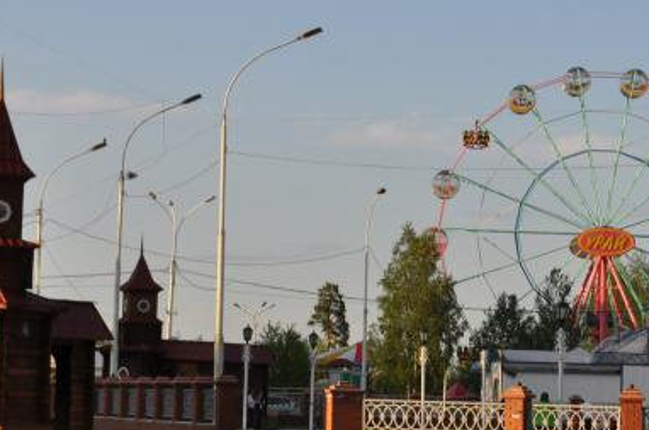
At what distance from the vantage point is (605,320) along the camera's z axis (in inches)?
3109

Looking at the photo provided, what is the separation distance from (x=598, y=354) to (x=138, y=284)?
750 inches

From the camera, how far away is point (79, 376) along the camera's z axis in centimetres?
5074

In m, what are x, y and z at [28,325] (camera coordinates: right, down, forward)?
(-6.71, 2.50, 43.03)

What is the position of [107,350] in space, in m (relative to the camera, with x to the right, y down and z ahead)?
(-9.07, 5.69, 79.38)

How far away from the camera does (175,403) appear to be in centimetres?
5489

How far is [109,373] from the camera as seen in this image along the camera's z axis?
74272mm

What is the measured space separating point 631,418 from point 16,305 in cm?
1425

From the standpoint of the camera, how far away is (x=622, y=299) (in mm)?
79311

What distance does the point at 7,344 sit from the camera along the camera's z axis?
42.4 metres

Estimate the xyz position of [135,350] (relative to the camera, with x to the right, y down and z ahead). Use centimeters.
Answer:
(-755, 543, 7556)

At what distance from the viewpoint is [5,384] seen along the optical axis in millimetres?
42321

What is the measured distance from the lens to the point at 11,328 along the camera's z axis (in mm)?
42709

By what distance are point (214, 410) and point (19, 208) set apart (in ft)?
27.8

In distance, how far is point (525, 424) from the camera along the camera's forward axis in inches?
1489
